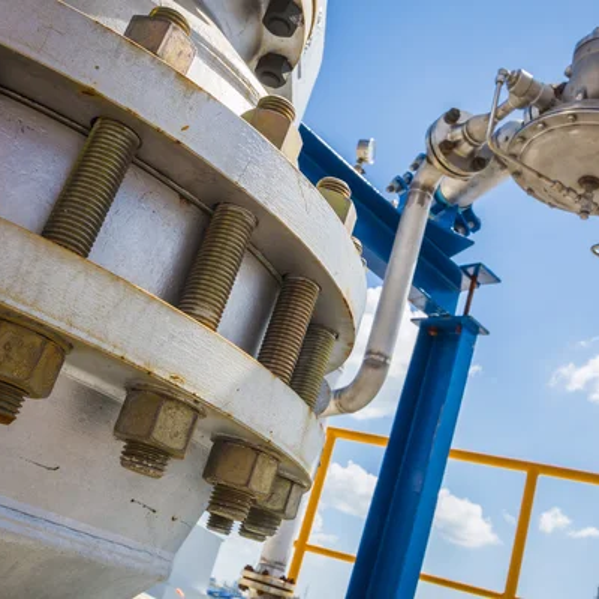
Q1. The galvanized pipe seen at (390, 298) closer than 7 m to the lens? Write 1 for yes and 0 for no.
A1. 1

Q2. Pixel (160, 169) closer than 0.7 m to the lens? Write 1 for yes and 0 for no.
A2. 0

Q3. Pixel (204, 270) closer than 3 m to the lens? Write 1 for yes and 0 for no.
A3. 1

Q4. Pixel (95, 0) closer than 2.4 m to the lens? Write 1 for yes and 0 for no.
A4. 1

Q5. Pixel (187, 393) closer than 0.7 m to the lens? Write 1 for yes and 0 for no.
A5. 0

